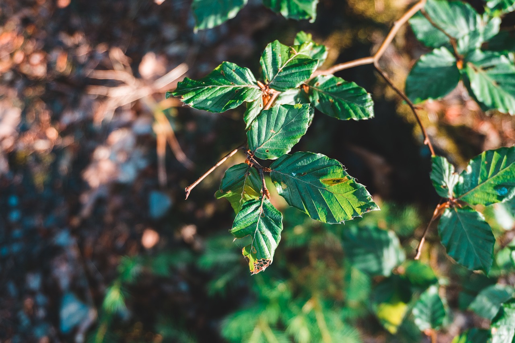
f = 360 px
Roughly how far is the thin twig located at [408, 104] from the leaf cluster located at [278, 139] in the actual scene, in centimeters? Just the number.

12.1

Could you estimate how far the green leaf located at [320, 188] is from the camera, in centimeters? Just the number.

19.0

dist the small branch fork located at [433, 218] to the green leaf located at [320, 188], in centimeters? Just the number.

8.6

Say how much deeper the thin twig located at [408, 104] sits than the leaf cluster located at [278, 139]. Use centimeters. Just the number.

6.6

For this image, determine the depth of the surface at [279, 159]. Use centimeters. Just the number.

19.8

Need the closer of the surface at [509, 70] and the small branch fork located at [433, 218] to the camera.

small branch fork located at [433, 218]

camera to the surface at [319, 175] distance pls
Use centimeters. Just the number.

18.9

